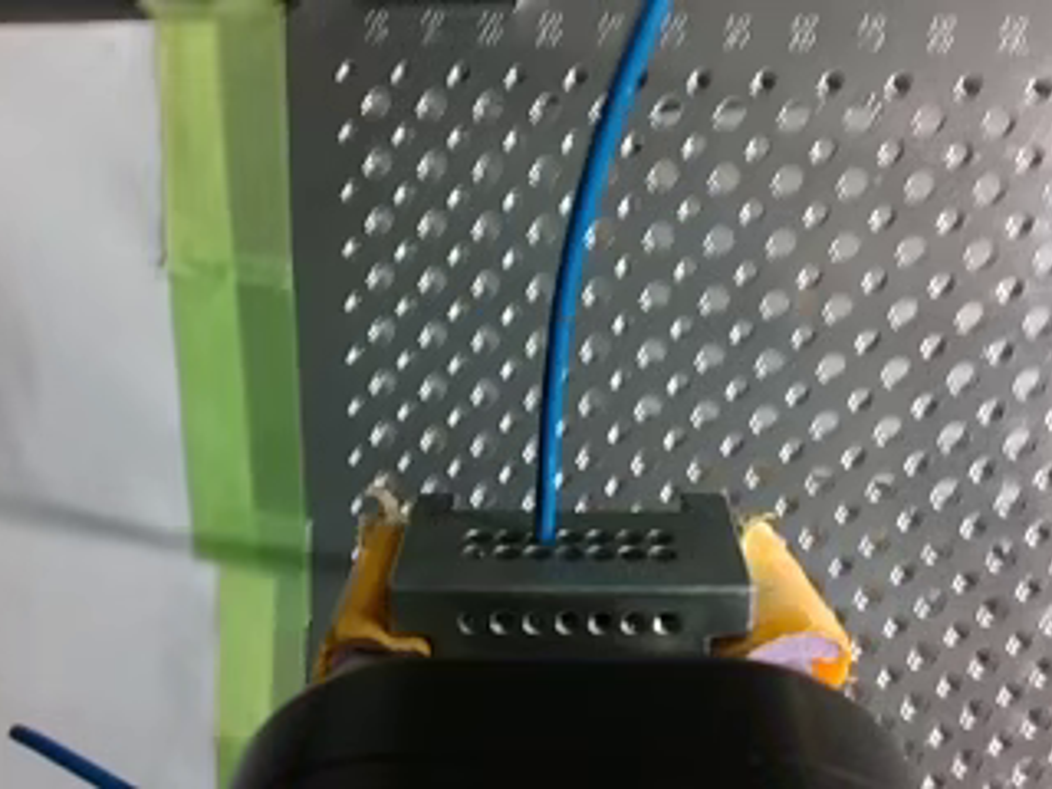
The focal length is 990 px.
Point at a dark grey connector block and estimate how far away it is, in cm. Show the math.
Location: (570, 596)
Endpoints: (396, 575), (744, 575)
Size in the image = 744 - 396 = 348 px
True size ≈ 4.2 cm
Distance from the camera = focal length * true size / size in the image = 990 * 4.2 / 348 = 11.9 cm
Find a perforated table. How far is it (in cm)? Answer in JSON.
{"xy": [918, 330], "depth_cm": 31.7}
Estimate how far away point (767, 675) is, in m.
0.09
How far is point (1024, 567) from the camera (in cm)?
33.0
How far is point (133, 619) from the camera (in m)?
0.43
